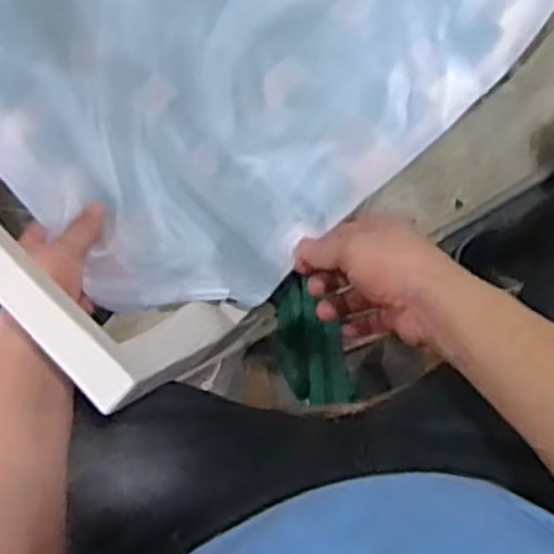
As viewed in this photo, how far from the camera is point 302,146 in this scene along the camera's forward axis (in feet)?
2.053

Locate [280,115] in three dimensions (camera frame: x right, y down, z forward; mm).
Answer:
(2, -141, 634)

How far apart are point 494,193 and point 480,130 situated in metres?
0.089

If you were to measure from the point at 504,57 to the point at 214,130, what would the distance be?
0.797 feet

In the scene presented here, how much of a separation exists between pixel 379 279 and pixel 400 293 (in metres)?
0.018

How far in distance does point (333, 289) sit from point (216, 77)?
0.687ft

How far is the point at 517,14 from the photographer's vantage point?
1.967 ft

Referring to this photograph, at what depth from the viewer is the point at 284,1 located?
2.108 ft

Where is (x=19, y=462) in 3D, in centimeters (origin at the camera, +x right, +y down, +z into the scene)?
(-16.9, 11.8, 49.1)

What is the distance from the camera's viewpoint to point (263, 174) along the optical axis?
0.631m

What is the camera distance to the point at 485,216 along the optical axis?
1.030 metres

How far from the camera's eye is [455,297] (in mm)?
496

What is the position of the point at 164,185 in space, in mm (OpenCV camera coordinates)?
(-99, -82, 642)

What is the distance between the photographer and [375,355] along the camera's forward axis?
1.052 m

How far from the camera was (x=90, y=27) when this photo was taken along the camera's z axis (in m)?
0.641

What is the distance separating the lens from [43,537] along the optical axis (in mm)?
484
